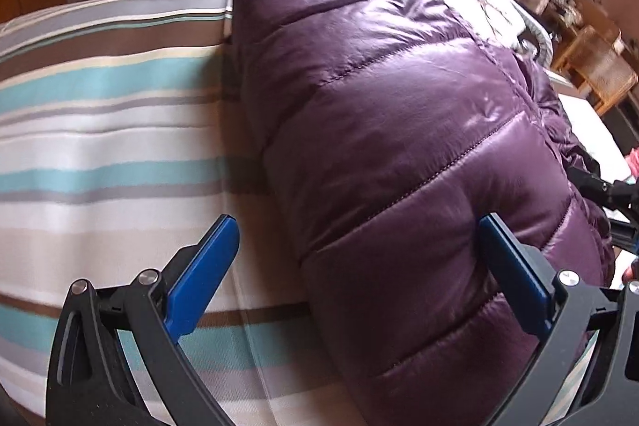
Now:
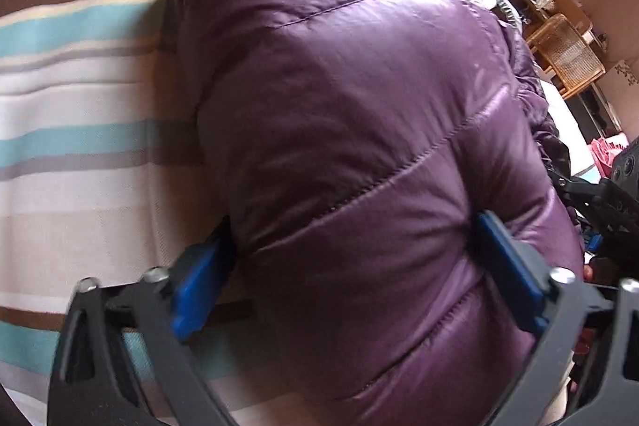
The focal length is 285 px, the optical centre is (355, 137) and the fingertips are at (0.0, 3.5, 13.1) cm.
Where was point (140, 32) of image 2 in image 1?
[203, 83]
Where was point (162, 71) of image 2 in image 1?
[227, 117]
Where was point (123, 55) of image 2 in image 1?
[191, 102]
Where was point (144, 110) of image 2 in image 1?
[215, 150]
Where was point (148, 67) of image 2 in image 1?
[214, 113]
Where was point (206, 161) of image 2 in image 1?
[272, 192]
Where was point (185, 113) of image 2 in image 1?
[252, 153]
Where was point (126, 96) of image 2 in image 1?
[197, 137]
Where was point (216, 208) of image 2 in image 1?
[281, 227]
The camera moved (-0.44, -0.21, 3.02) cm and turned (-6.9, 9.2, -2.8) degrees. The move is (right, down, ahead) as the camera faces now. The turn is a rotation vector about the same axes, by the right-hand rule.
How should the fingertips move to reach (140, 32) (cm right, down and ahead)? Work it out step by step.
Same point in image 1: (203, 83)
Lens distortion: too large to triangulate
Estimated depth ≈ 13.4 cm
Right of the camera ≈ -13.8 cm
Down from the camera ≈ -6.7 cm
From the fingertips = (right, down, depth) - fingertips = (-13.8, -6.7, 13.4) - (0.0, 3.5, 13.1) = (-13.8, -10.2, 0.3) cm
Between the fingers? no
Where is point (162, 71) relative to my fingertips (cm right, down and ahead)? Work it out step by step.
Same point in image 1: (227, 117)
Lens distortion: too large to triangulate
Estimated depth ≈ 13.2 cm
Right of the camera ≈ -11.1 cm
Down from the camera ≈ -3.8 cm
From the fingertips = (right, down, depth) - fingertips = (-11.1, -3.8, 13.2) - (0.0, 3.5, 13.1) = (-11.1, -7.3, 0.1) cm
Between the fingers? no
